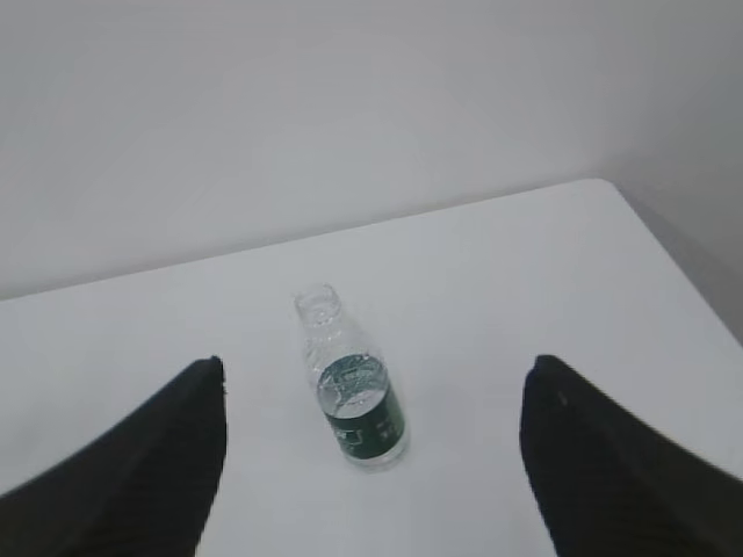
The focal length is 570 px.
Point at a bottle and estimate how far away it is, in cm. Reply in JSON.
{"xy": [350, 380], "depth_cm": 40.9}
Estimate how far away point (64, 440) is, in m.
0.541
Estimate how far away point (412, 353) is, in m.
0.552
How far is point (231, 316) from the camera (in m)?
0.639
